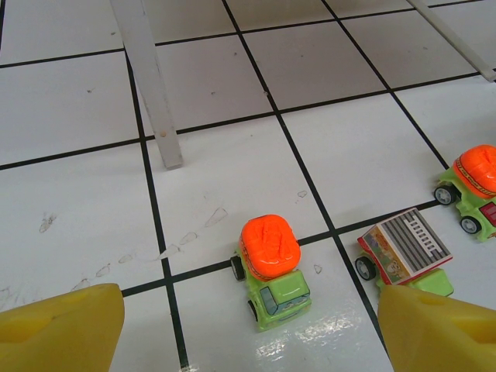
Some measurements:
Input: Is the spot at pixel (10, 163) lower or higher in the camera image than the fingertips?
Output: higher
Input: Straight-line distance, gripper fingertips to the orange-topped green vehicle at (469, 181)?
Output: 15.9 cm
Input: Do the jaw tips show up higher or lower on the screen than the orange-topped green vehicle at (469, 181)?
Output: lower
